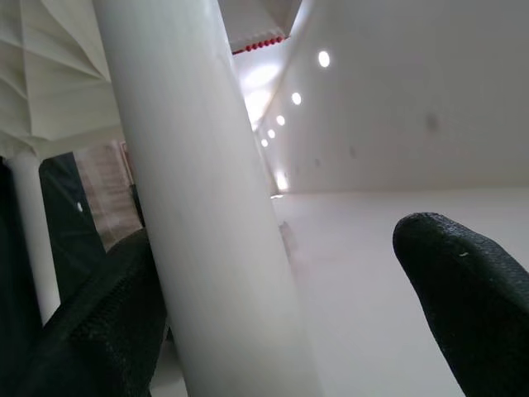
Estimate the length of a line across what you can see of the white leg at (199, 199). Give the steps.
Actual size ≈ 2.6 cm
Edges: (145, 213), (264, 183)
Size in pixels = √((264 - 145)² + (213 - 183)²) = 123 px
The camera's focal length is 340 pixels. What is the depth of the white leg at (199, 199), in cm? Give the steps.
Distance from the camera = focal length × actual size / size in pixels = 340 × 2.6 / 123 = 7.2 cm
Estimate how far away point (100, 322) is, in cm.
5.9
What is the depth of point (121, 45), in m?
0.067
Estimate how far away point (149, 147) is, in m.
0.066
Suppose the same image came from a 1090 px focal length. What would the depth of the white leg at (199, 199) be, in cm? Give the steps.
Distance from the camera = focal length × actual size / size in pixels = 1090 × 2.6 / 123 = 23.0 cm
